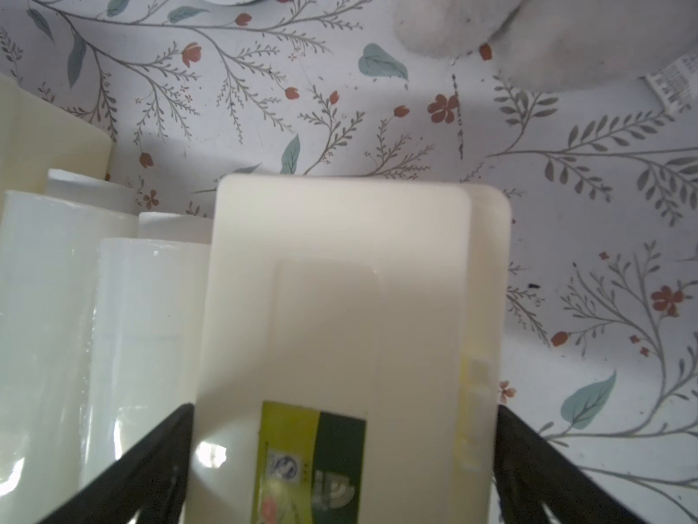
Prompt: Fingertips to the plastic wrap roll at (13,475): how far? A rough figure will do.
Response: About 7 inches.

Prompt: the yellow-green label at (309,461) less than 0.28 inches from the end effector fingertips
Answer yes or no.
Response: No.

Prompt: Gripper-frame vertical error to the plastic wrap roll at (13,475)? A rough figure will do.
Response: Down: 3 inches.

